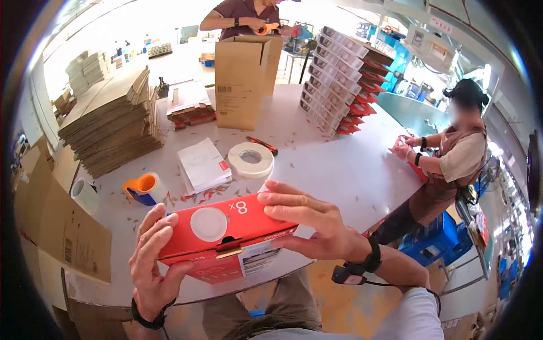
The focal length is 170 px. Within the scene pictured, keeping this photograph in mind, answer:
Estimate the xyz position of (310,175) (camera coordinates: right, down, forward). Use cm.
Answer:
(13.8, 0.9, 69.6)

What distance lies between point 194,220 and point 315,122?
2.966 feet

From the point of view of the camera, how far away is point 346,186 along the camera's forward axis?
0.683m

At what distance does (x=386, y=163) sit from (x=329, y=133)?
37.9 cm

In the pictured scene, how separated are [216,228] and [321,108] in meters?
0.881

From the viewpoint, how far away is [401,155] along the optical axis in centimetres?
81.2

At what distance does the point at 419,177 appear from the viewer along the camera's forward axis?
0.803 metres

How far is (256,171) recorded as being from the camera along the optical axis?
65.6 centimetres

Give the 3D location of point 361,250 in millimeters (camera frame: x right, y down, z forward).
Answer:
(132, 120, 229)

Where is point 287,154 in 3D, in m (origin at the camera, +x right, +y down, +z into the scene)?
(0.047, -0.085, 0.758)

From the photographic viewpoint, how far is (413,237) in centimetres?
120.6

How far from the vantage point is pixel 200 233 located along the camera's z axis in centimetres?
17.9

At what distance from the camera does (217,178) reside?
577mm

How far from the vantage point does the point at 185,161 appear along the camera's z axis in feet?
1.931

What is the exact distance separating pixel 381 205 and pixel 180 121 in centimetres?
101.0

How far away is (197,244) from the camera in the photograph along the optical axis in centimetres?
17.0

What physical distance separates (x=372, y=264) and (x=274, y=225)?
18.7cm
